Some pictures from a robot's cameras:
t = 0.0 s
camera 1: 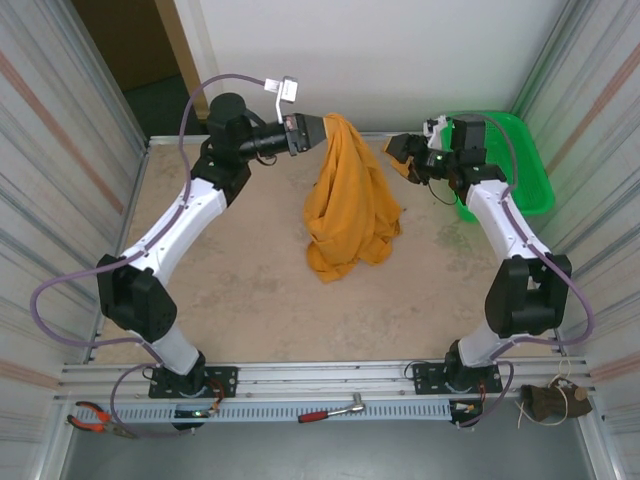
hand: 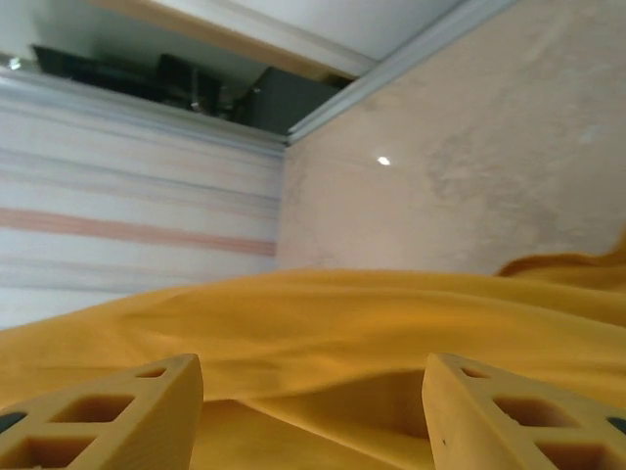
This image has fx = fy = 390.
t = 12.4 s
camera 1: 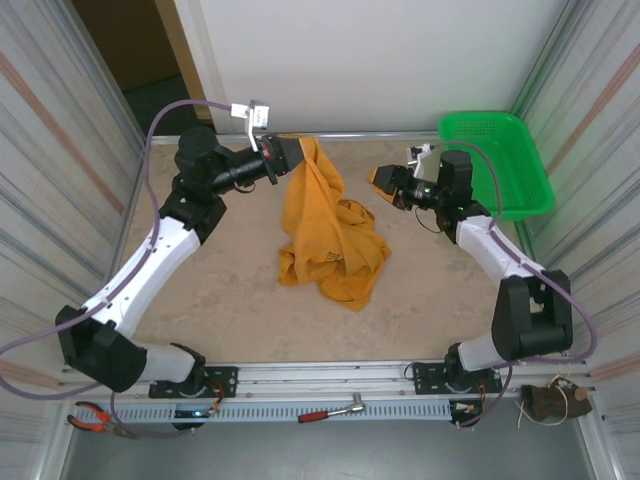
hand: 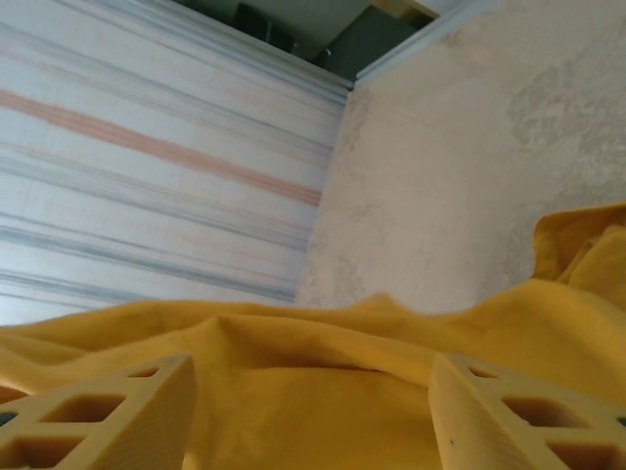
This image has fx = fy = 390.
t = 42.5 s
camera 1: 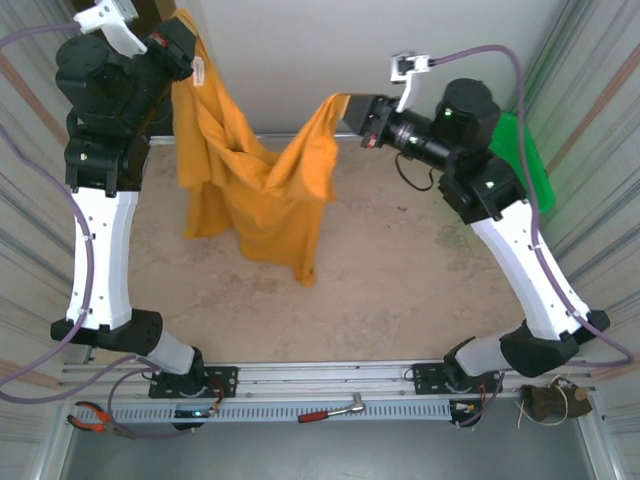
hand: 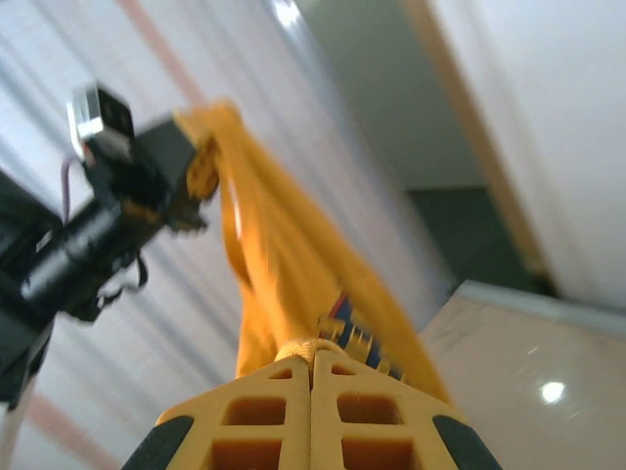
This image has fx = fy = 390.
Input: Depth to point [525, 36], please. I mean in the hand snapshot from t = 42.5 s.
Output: About 533 millimeters
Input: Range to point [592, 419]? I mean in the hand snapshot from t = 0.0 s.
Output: About 62 millimeters
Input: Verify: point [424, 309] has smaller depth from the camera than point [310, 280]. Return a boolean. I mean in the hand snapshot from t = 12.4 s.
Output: True
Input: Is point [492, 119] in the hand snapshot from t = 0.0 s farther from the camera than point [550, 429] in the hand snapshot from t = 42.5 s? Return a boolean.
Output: False
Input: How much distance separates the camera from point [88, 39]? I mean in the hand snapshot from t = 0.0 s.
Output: About 3210 millimeters
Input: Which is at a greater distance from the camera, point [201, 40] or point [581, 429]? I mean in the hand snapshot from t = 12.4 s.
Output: Point [201, 40]
